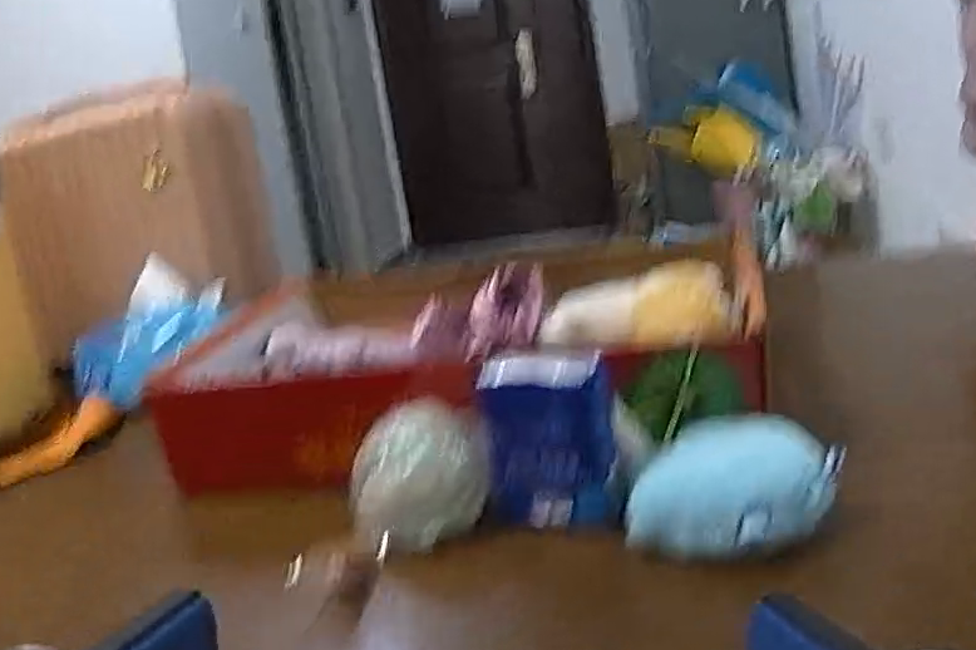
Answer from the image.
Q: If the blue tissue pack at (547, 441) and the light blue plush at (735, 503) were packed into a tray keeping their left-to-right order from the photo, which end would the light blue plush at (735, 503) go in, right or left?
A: right
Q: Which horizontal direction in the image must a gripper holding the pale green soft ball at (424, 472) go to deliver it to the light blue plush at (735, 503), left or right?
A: right
